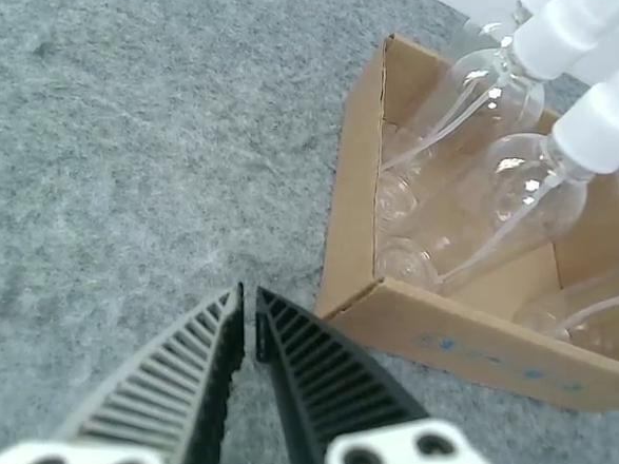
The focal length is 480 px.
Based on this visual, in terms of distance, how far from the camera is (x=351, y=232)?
0.573 feet

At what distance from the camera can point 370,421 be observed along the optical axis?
0.09 meters

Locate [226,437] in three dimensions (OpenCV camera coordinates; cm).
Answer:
(-2.7, 6.7, 15.7)

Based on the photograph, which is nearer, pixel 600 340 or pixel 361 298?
pixel 361 298

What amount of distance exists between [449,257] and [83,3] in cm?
19.5

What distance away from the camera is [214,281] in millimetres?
177

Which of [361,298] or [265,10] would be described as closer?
[361,298]

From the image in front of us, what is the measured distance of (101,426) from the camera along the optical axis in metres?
0.09

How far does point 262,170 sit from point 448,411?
4.83 inches

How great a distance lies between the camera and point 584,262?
0.24 m

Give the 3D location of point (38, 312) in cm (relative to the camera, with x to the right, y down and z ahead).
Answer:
(-8.8, 2.6, 15.4)

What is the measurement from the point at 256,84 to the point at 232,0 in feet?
0.17

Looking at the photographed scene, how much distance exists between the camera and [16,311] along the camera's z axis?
5.97 inches

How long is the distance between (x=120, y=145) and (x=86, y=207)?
1.19 inches

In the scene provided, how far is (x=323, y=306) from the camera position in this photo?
17.7cm

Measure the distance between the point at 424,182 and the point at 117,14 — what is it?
0.16 metres

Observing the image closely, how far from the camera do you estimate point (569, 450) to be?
19.7 cm

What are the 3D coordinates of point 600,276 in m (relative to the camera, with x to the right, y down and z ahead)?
(0.141, 0.022, 0.234)

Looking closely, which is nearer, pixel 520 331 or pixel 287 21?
pixel 520 331

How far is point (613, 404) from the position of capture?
0.20 meters

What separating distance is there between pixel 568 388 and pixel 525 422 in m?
0.02
